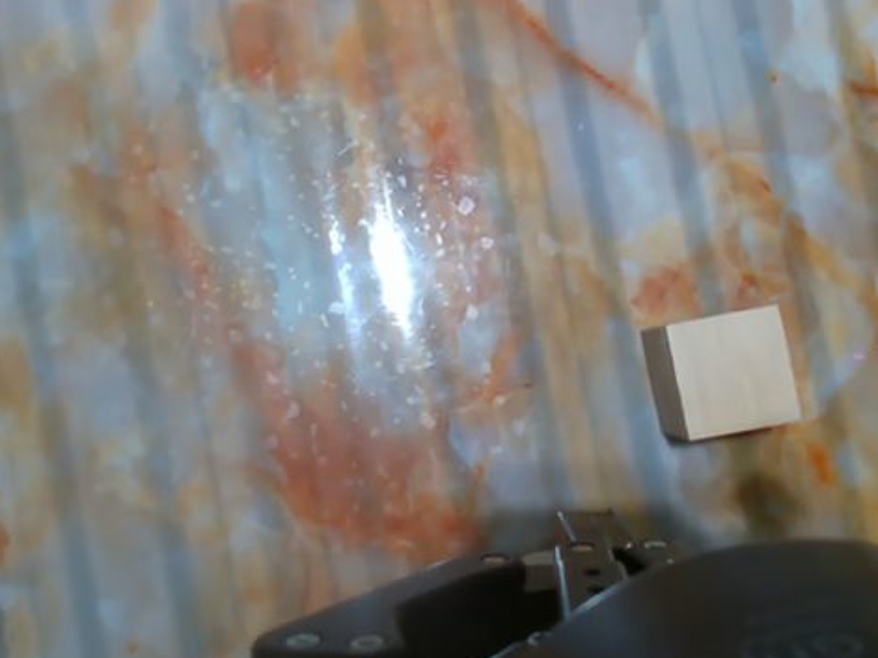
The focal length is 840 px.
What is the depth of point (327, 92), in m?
0.408
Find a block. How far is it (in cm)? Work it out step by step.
Position in the image: (720, 364)
Edges: (653, 388), (788, 362)
Apparent size = √((788 - 653)² + (388 - 362)²) = 137 px
Physical size ≈ 5.9 cm
Distance from the camera = focal length · physical size / apparent size = 840 · 5.9 / 137 = 36.2 cm
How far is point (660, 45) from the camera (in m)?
0.413
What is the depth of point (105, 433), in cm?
39.8
